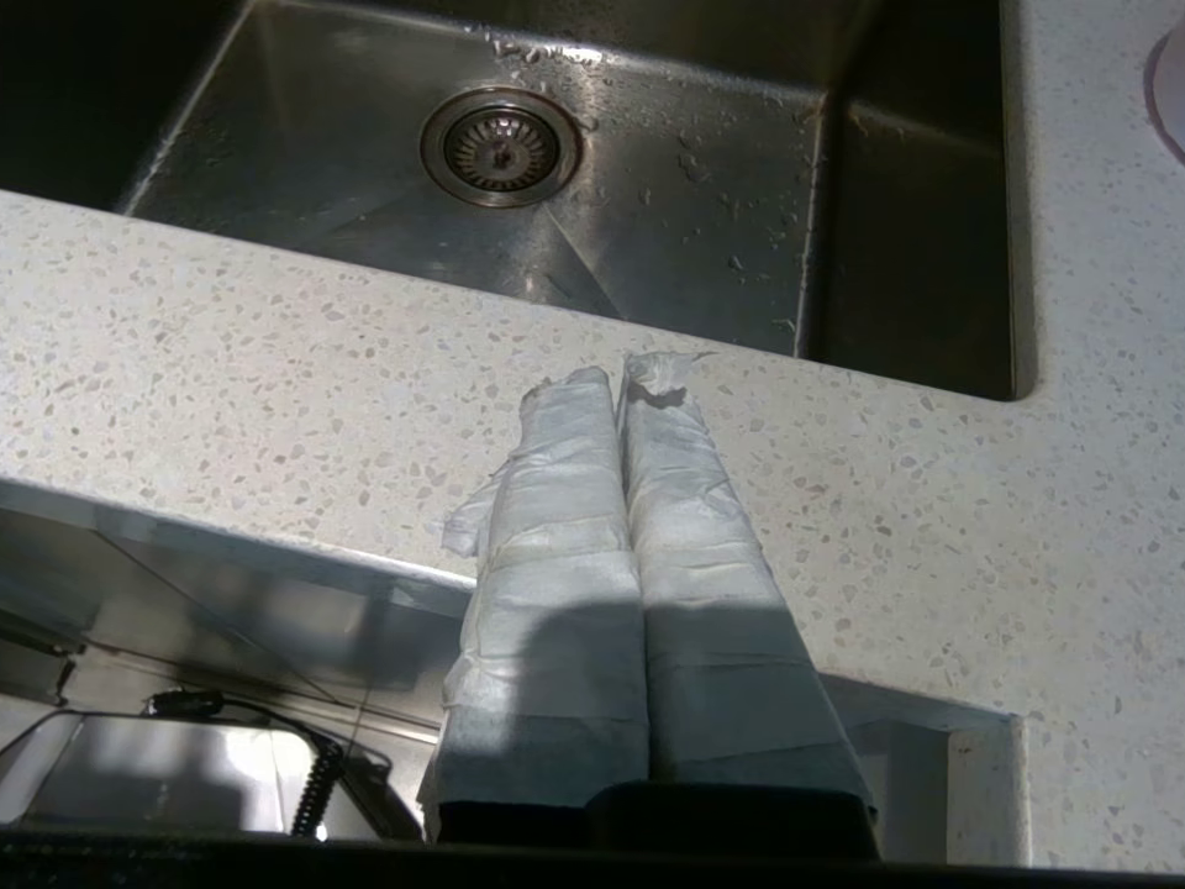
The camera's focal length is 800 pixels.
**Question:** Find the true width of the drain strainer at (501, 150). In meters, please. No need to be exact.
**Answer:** 0.12

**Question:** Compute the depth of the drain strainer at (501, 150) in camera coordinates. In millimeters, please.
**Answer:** 593

